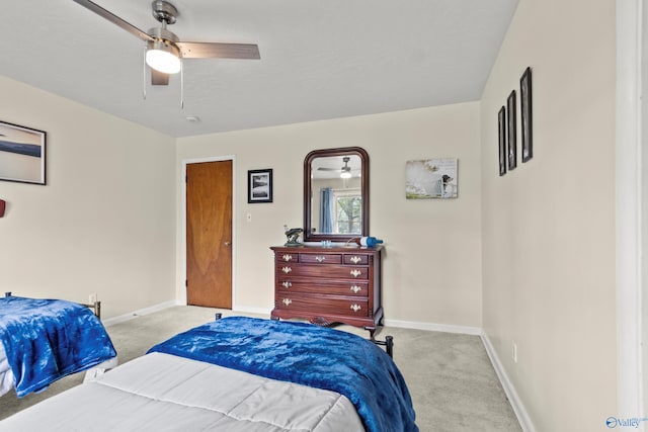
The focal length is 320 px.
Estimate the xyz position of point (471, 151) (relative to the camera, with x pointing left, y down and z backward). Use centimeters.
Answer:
(-161, -71, -347)

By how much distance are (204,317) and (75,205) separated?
6.29ft

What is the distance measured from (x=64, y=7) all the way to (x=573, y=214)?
2.88 meters

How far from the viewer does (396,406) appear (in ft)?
4.15

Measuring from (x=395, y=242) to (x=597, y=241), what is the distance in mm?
2707

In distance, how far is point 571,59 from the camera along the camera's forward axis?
120 cm

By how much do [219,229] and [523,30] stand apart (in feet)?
13.1

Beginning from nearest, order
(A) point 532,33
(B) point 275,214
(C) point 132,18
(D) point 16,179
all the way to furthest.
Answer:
(A) point 532,33 → (C) point 132,18 → (D) point 16,179 → (B) point 275,214

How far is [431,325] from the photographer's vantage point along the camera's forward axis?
357 centimetres

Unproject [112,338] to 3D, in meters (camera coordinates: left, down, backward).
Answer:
(2.17, 1.26, -3.27)

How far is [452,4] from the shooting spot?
190 cm

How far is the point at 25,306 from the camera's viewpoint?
2236 mm

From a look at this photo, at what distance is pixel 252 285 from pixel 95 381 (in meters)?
3.23

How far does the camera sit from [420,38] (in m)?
2.26

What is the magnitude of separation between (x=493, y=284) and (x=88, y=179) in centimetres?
428

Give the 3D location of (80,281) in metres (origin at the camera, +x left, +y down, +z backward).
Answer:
(2.64, 0.71, -3.45)

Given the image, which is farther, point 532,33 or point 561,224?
point 532,33

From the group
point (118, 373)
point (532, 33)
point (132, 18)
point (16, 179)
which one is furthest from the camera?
point (16, 179)

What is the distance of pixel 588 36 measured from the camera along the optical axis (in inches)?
41.9

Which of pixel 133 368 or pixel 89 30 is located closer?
pixel 133 368

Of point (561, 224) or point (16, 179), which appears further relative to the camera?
point (16, 179)

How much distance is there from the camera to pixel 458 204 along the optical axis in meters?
3.51

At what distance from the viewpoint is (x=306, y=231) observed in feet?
13.3
